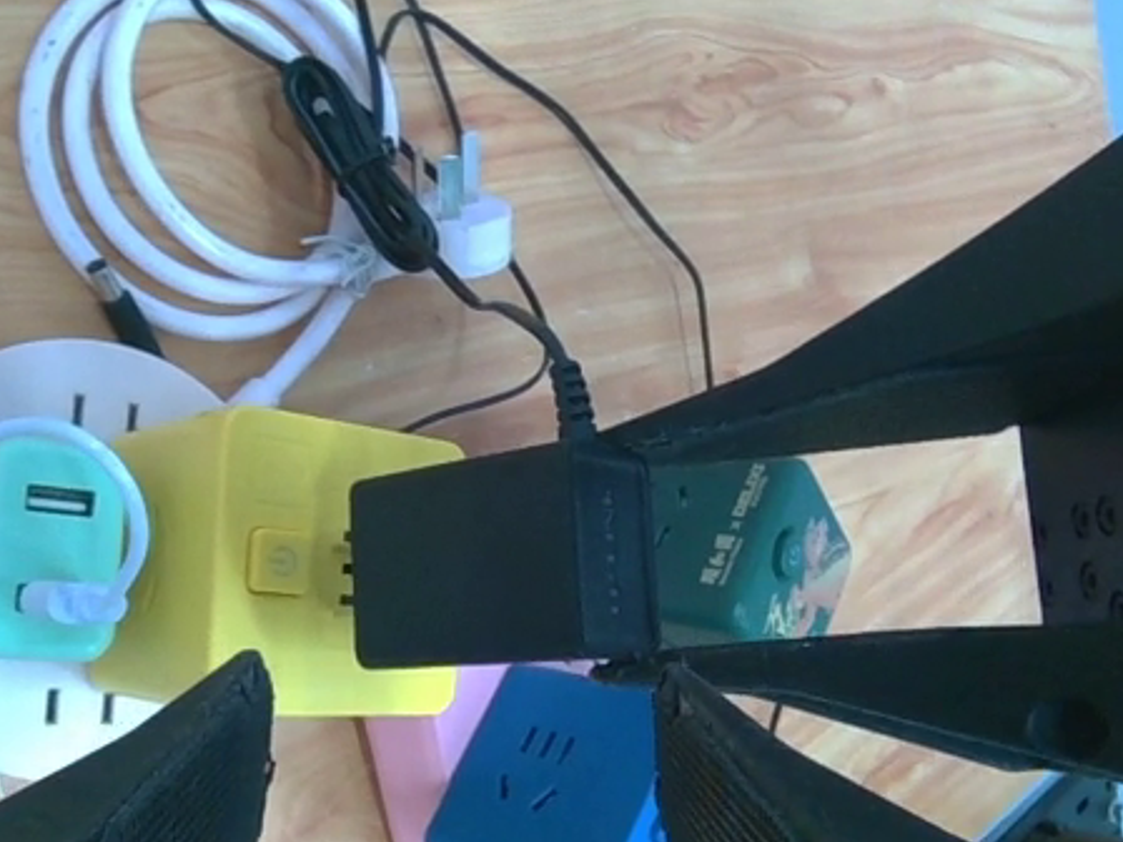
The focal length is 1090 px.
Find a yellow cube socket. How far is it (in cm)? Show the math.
Position in the image: (244, 472)
Endpoints: (273, 676), (299, 414)
Size in the image = √((299 − 273)² + (676 − 414)²) = 263 px
Real size ≈ 5.0 cm
Distance = focal length × real size ÷ size in the image = 1090 × 5.0 ÷ 263 = 20.7 cm
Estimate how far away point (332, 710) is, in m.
0.214
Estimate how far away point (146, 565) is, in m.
0.215
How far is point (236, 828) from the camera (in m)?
0.125
